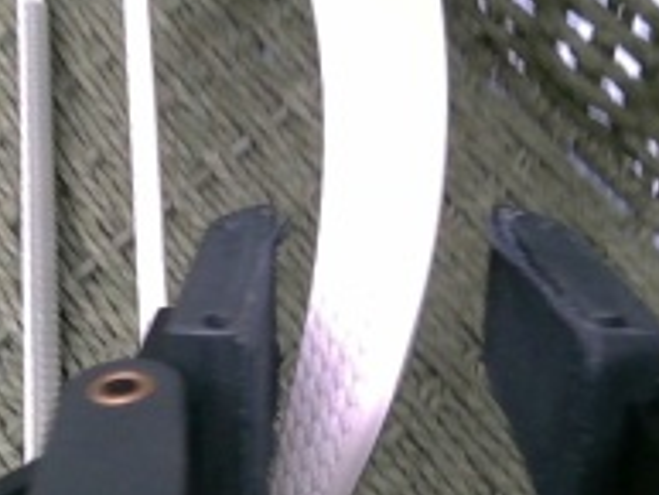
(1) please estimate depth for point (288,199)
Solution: Approx. 18.2 cm.
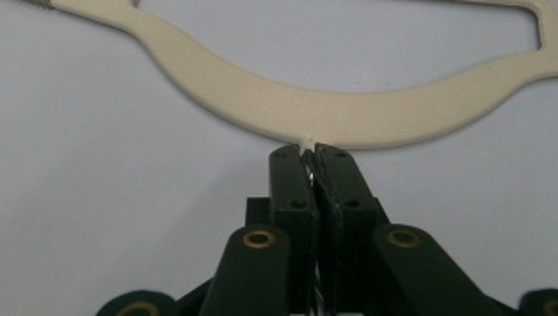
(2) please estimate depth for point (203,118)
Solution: Approx. 12.2 cm.
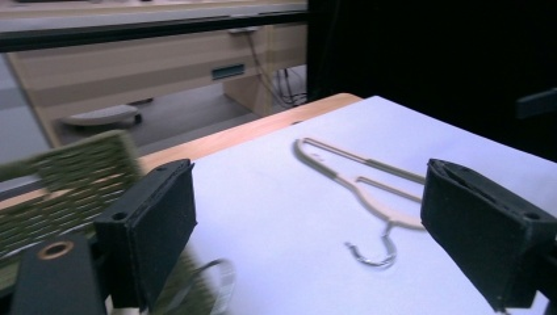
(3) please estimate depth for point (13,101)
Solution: Approx. 106.8 cm.
